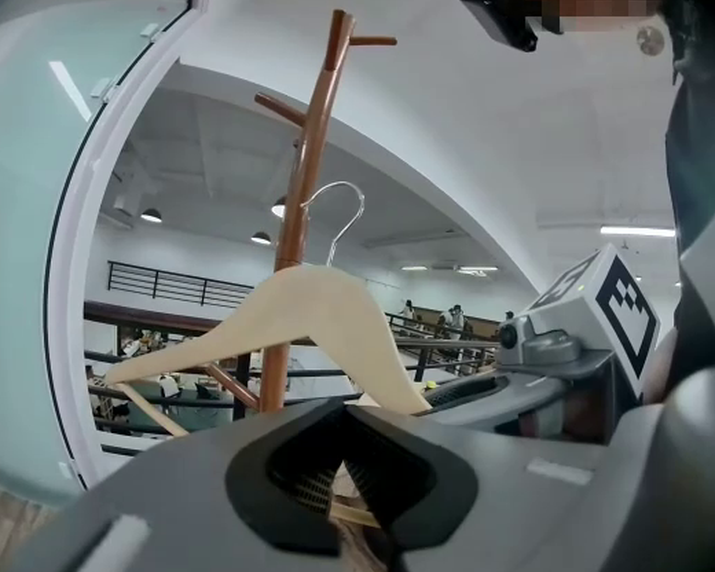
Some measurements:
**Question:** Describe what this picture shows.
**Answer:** A gripper is close to a pale clothes hanger in front of a wooden coat stand, with railings and a large white-walled room behind.

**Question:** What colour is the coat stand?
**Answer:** Reddish brown

**Question:** For this image, determine the depth of the brown wooden coat rack at [299, 216]. Use centimeters.
**Answer:** 24.1 cm.

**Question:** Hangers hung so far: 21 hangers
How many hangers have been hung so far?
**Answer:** 21 hangers have been hung so far.

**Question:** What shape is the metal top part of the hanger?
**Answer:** A curved hook

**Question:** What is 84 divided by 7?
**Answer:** 12

